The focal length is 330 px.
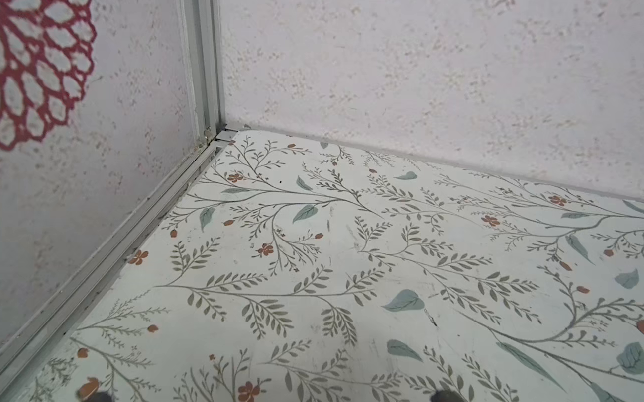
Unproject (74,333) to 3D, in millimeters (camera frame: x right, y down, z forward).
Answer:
(-171, 86, 205)

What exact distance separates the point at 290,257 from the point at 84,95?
0.749ft

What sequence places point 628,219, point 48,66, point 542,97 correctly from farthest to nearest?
1. point 542,97
2. point 628,219
3. point 48,66

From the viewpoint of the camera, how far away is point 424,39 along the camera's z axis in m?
0.40

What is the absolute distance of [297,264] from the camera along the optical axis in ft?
0.92

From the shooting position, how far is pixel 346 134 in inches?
18.79

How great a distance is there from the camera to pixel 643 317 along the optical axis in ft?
0.93

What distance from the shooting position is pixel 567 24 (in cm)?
37.4

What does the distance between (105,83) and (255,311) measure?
24.8 cm

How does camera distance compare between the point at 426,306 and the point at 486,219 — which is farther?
the point at 486,219

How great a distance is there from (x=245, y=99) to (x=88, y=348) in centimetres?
36.3

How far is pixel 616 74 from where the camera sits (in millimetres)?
390

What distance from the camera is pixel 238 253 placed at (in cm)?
28.0

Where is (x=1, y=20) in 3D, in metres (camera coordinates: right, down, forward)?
(-0.211, -0.112, 0.198)

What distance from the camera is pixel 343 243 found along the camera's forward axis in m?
0.31

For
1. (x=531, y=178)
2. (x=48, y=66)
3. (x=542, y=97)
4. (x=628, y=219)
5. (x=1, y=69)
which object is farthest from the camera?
(x=531, y=178)

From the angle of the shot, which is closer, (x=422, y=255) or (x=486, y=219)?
(x=422, y=255)

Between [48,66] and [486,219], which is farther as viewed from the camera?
[486,219]

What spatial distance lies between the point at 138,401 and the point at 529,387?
244 mm

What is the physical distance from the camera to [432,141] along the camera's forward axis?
1.514ft

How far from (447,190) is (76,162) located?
0.37 metres

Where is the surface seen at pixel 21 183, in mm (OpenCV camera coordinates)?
(-234, -13, 231)

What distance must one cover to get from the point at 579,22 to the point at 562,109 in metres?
0.08
